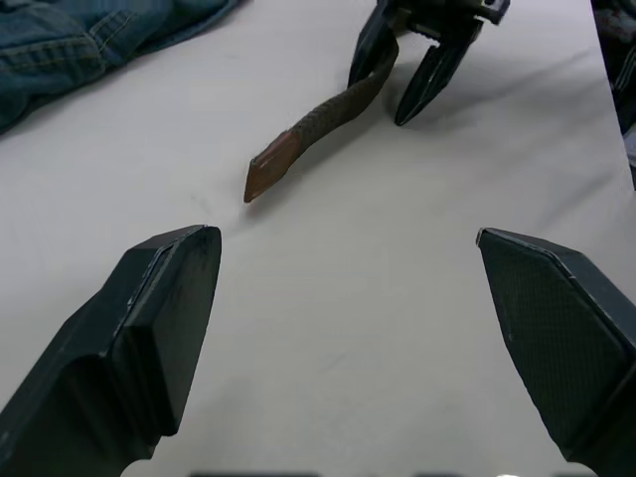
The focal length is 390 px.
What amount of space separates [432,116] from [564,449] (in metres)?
0.206

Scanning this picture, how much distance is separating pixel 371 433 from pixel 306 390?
0.024 metres

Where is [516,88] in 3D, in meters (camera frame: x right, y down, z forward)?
(0.142, -0.105, 0.276)

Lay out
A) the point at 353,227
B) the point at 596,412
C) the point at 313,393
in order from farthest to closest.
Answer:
the point at 353,227 → the point at 313,393 → the point at 596,412

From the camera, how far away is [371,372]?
0.132 m

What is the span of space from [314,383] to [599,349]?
0.085 meters

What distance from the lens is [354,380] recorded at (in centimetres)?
13.0

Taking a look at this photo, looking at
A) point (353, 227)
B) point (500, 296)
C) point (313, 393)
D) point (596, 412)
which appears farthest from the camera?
point (353, 227)

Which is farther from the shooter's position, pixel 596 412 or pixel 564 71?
pixel 564 71

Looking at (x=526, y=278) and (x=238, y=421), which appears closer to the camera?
(x=526, y=278)

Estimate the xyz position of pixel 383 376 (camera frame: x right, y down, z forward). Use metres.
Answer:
(0.022, 0.047, 0.131)

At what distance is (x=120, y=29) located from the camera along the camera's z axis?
0.806 ft

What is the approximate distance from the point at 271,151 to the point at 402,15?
14.5 centimetres

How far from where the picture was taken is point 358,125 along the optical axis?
229mm

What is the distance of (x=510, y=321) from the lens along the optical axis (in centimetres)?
8.6

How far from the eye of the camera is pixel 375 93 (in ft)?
0.805

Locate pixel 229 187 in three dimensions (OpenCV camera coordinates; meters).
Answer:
(-0.041, -0.023, 0.185)

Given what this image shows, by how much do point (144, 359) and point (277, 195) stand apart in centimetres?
13.1

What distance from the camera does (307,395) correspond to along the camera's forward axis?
123mm

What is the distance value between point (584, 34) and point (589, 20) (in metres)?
0.044

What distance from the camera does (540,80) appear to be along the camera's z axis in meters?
0.290

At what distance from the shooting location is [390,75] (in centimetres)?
27.2

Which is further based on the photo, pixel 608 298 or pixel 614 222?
pixel 614 222
